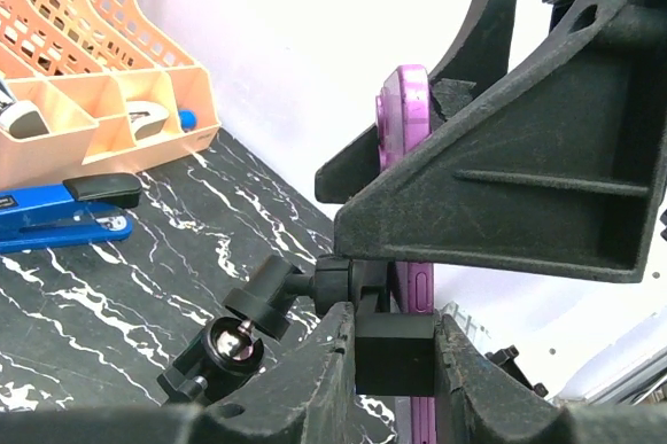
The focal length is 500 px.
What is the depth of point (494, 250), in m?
0.13
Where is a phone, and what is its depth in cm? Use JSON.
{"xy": [403, 127], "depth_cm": 13.1}
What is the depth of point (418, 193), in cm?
12.7
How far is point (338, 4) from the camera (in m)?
0.69
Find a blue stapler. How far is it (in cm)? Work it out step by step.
Location: (69, 213)
Opposite edges: (36, 187), (43, 248)
Span in pixels = √((43 − 36)² + (248 − 187)²) = 61 px
True span ≈ 5.2 cm
Depth = focal length × true span ÷ span in pixels = 500 × 5.2 ÷ 61 = 42.6 cm
